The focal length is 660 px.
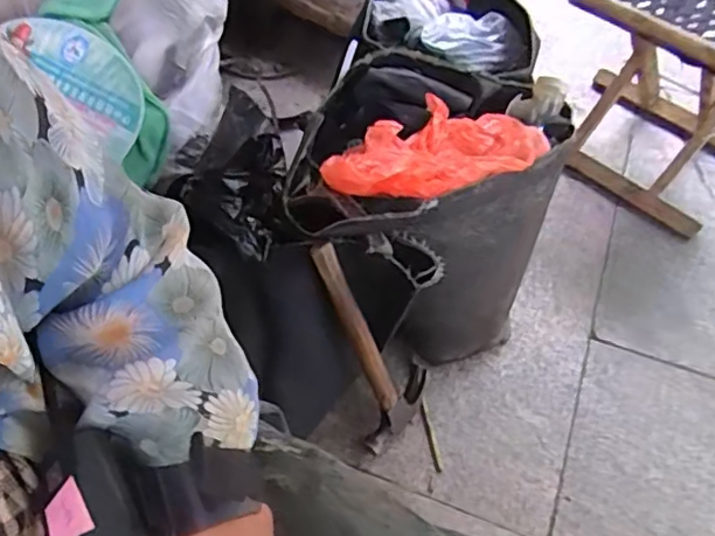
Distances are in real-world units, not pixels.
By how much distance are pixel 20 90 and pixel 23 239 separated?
57 millimetres

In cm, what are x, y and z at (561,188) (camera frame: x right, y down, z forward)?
(33.4, -12.8, 113.5)

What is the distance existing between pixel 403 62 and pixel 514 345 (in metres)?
0.407

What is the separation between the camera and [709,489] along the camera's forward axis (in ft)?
2.599

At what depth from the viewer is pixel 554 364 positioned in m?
0.903

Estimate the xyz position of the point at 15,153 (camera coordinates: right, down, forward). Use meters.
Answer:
(-0.129, -0.043, 0.241)

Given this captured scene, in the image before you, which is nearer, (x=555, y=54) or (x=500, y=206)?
(x=500, y=206)

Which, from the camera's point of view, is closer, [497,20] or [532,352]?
[532,352]

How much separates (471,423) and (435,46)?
55.3 cm

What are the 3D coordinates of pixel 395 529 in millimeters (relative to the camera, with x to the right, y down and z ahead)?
(19, 129, 319)

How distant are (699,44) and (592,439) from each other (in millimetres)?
525

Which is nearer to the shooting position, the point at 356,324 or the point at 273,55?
the point at 356,324

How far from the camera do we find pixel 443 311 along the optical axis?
821 millimetres

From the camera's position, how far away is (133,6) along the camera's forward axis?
772 millimetres

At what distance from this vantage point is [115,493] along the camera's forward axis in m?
0.265

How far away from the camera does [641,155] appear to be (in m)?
1.206

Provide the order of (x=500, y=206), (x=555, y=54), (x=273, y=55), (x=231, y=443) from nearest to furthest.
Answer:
(x=231, y=443)
(x=500, y=206)
(x=273, y=55)
(x=555, y=54)

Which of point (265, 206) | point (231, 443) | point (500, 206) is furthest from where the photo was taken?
point (500, 206)

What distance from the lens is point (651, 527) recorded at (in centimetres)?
76.0

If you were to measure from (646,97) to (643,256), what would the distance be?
39.6cm

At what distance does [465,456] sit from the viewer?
0.806 m

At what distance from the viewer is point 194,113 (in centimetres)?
72.6

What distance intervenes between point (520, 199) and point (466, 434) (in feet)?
0.957
